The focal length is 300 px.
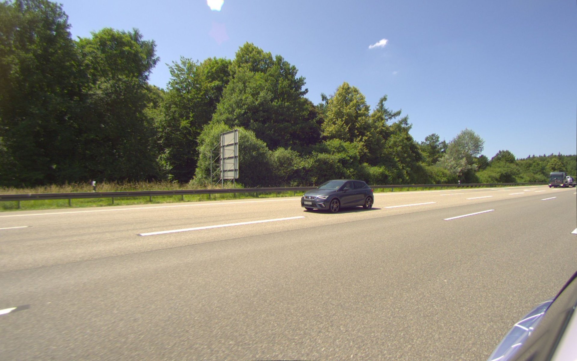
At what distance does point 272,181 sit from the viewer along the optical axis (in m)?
31.4

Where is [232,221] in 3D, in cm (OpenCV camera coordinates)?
(-182, 147, 1033)

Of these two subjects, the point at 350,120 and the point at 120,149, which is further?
the point at 350,120

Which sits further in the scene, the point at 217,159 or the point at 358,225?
the point at 217,159

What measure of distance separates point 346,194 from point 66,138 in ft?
89.7

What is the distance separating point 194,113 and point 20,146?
2434cm

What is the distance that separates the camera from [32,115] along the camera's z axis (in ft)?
81.7

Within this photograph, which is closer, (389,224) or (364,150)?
(389,224)

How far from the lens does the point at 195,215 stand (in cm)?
1179

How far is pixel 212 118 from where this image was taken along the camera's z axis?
37604mm

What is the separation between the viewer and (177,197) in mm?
19501

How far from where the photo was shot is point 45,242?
271 inches

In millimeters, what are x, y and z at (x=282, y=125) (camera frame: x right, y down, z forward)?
(-256, -5919, 35490)

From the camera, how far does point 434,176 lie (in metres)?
53.1

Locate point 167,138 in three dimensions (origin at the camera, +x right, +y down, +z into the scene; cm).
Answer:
(-1889, -602, 4822)

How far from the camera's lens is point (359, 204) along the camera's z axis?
46.5 feet

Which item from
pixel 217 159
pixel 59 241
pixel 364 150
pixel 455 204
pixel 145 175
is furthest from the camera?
pixel 364 150

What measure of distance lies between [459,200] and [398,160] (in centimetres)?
2889

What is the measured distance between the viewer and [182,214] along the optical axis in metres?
12.1

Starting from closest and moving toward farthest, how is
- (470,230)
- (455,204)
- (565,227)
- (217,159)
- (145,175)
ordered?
(470,230) → (565,227) → (455,204) → (217,159) → (145,175)

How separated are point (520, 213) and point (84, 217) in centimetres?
1778

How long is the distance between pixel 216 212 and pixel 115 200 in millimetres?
10509

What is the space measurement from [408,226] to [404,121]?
2402 inches
